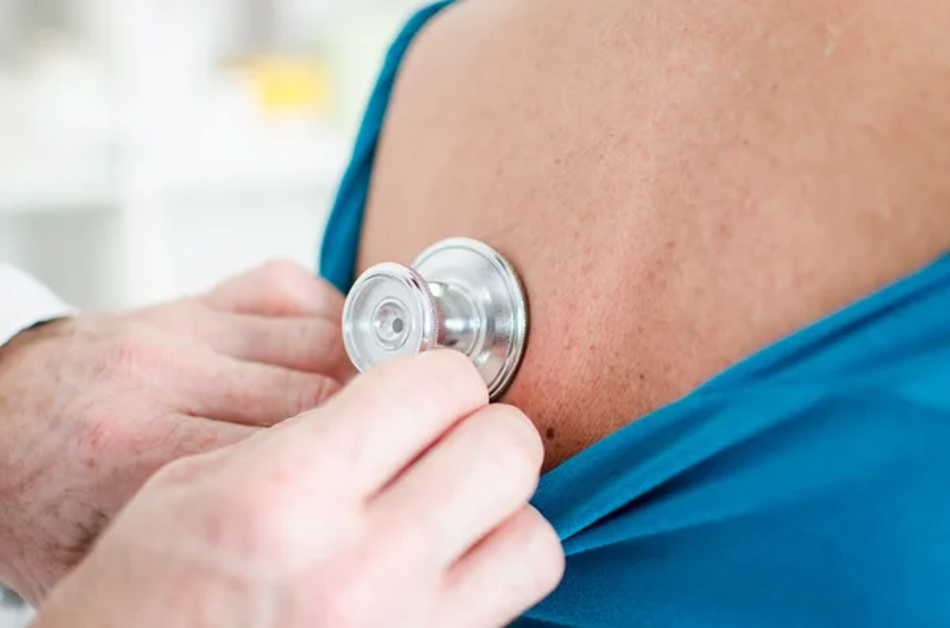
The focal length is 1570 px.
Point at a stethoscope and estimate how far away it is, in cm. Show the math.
Position in the image: (440, 310)
Edge pixels: (344, 309), (526, 312)
Apparent size = sqrt((526 - 344)**2 + (312 - 309)**2) = 182 px
Physical size ~ 5.0 cm
Depth = focal length * physical size / apparent size = 1570 * 5.0 / 182 = 43.1 cm
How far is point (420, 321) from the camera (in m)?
0.413
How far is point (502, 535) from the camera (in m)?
0.366
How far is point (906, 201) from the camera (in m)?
0.376
